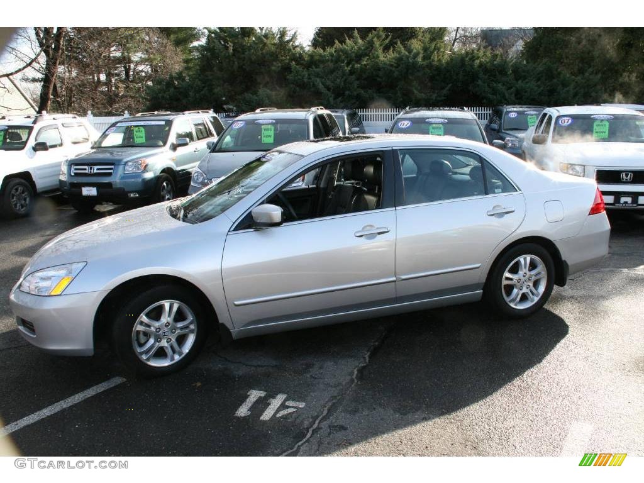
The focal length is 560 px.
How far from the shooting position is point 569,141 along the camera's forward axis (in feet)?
29.7

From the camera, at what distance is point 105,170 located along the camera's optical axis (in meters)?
9.30

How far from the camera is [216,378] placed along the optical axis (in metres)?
4.05

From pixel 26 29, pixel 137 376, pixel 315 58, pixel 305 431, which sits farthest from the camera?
pixel 315 58

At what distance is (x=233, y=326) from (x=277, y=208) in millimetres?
927

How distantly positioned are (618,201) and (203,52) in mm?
19006

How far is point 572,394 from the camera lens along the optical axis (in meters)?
3.75

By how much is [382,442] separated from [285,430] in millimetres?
588

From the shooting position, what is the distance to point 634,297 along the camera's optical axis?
554 centimetres

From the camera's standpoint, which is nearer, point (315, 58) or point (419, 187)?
point (419, 187)

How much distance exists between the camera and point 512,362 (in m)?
4.22

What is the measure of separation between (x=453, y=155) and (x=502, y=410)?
218 cm

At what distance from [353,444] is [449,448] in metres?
0.56

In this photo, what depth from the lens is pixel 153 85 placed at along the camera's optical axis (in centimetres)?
2302

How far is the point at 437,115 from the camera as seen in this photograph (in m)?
10.2

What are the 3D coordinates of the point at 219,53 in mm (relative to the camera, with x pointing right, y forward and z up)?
(-4063, 22156, 7489)

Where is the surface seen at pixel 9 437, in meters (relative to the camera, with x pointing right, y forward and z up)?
(-1.90, 3.39, -1.19)

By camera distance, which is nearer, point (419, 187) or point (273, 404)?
point (273, 404)

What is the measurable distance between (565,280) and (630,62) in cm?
2056

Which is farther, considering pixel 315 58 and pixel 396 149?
pixel 315 58

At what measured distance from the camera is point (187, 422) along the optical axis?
351 centimetres

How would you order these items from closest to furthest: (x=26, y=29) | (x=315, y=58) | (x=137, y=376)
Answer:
(x=137, y=376), (x=26, y=29), (x=315, y=58)

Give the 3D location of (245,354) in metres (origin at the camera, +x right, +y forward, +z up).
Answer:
(-0.61, 4.42, -0.90)
